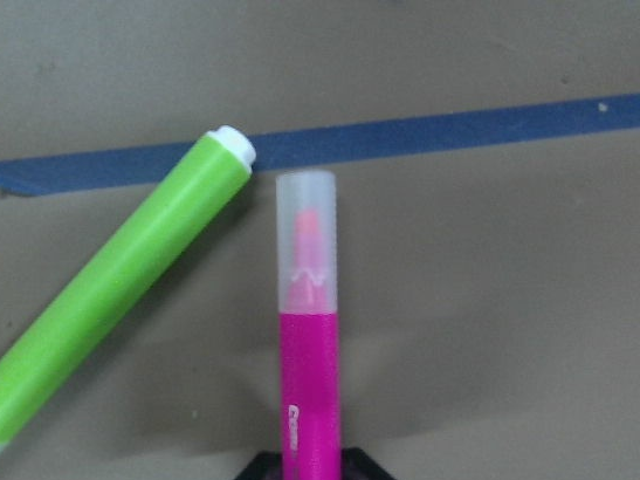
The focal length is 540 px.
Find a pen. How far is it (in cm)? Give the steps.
Pixel: (305, 193)
Edge pixels: (281, 366), (337, 365)
Apparent size = √((337 - 281)² + (366 - 365)²) = 56 px
Physical size ≈ 1.3 cm
Depth = focal length · physical size / apparent size = 540 · 1.3 / 56 = 12.5 cm
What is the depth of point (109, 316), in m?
0.14
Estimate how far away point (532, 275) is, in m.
0.16
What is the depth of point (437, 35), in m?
0.15
